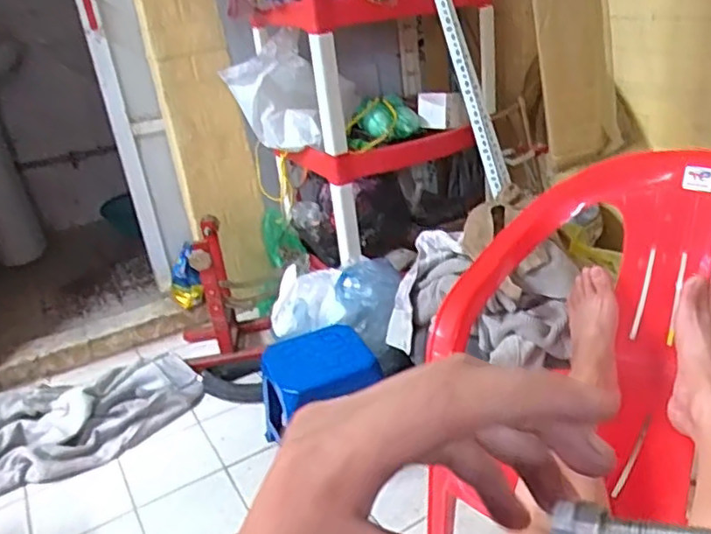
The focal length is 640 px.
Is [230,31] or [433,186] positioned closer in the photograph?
[230,31]

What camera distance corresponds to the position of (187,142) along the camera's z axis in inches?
61.74

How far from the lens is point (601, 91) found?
118.7cm

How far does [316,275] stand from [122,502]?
2.076 ft

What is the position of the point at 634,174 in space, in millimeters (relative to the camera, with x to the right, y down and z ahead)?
(417, -138, 929)

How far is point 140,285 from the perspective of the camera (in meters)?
1.926

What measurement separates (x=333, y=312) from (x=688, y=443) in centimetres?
80.1

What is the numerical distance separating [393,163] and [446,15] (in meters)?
0.345

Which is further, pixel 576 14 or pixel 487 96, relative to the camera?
pixel 487 96

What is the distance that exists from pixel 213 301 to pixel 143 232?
312mm

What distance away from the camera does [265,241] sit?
174.0cm

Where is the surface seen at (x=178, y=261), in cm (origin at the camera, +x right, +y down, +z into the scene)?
(-48.5, -1.6, 180.5)

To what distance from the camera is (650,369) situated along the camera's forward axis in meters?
0.954

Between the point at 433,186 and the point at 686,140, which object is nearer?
the point at 686,140

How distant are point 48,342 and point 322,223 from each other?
2.545 ft

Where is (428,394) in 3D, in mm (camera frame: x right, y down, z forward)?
(19, 33, 166)

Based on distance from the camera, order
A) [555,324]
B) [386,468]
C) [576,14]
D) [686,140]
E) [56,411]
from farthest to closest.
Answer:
[56,411]
[686,140]
[555,324]
[576,14]
[386,468]

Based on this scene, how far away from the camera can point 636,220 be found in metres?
0.936

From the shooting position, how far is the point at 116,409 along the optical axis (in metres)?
1.513

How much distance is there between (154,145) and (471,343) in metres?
0.977

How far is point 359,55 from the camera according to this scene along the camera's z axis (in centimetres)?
172.9

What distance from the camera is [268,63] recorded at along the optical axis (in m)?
1.429

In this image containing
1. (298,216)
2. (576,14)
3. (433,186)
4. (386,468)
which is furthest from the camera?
(433,186)
